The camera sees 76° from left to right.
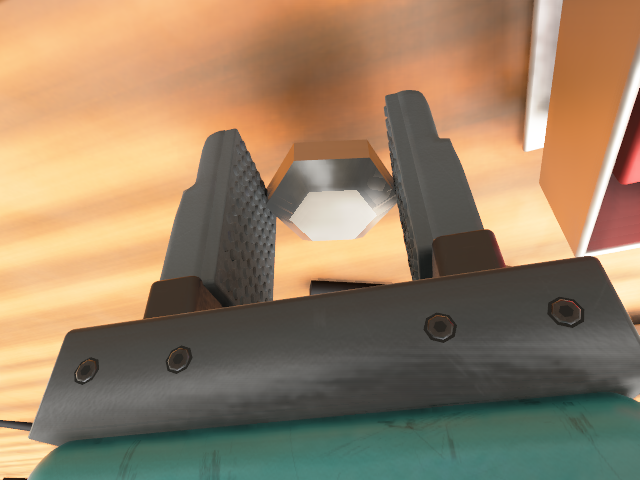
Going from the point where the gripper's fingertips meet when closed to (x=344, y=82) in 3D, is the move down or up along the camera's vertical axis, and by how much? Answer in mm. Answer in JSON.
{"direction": "up", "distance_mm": 29}

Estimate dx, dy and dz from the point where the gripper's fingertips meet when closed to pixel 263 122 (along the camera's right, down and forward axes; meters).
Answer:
(-0.022, -0.018, 0.023)

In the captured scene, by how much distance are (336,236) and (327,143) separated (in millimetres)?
32

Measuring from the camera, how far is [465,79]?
0.459 feet

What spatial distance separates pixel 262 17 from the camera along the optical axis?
0.399 feet

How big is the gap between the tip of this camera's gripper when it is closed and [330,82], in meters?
0.031

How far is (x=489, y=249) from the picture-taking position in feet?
0.241

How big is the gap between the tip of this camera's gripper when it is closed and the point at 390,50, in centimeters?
4.2

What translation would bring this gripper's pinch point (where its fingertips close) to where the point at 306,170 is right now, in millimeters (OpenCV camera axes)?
(-5, 5, -10)

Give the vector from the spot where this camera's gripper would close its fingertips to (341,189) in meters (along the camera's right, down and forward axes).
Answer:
(0.005, 0.010, -0.009)

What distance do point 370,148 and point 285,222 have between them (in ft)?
0.124

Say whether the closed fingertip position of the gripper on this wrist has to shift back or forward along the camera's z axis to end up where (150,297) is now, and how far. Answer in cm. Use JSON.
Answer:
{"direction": "back", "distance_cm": 4.4}

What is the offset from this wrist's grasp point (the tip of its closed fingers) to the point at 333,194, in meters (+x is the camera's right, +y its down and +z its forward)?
(0.003, 0.012, -0.007)

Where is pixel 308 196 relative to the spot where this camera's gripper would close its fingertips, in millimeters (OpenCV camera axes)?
(-4, 12, -7)

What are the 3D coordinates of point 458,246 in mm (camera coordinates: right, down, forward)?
(26, 1, 75)

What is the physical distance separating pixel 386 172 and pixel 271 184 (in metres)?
0.037

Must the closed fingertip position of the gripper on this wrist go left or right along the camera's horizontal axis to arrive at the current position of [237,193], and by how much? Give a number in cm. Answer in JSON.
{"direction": "left", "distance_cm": 2.3}

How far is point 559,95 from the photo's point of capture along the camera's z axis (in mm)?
114

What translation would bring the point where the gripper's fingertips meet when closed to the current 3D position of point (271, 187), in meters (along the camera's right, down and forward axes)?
(-0.017, 0.008, 0.004)

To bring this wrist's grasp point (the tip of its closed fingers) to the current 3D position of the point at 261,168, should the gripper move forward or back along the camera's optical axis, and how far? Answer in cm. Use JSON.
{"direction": "forward", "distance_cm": 4.1}
